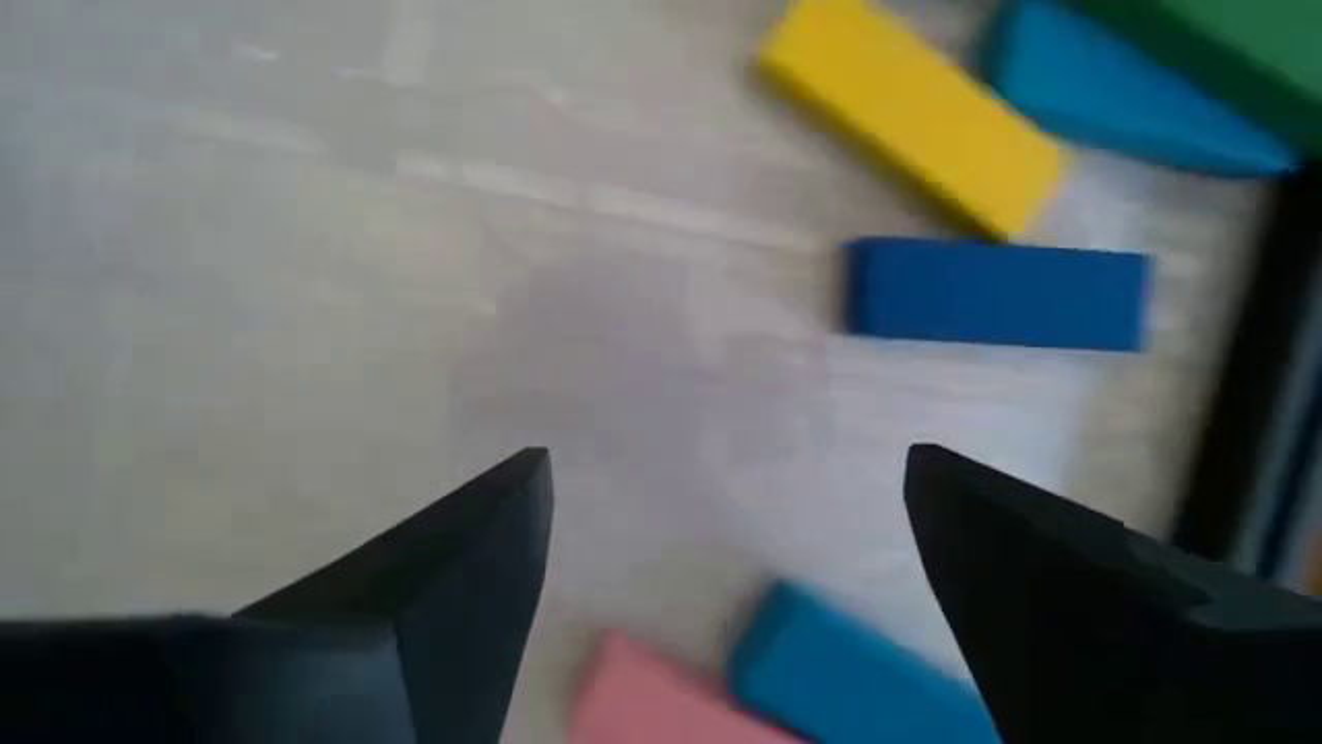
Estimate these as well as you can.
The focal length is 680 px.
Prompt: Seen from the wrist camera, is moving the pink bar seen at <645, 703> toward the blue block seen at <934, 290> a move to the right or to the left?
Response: right

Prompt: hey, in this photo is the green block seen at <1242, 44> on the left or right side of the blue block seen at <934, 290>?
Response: right

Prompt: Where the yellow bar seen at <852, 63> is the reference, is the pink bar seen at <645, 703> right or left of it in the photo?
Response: left

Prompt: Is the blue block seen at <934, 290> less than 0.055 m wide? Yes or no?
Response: yes

